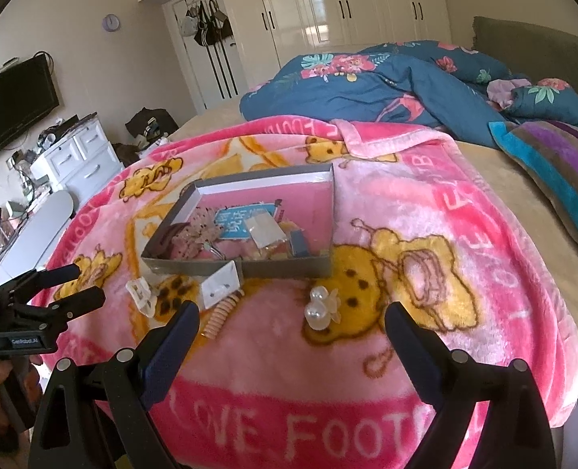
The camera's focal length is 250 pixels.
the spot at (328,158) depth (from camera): 0.516 m
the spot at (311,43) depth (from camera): 1.988 m
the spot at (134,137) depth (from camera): 1.939 m
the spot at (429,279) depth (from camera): 0.254 m
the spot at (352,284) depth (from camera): 0.282 m
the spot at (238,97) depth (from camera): 1.498 m
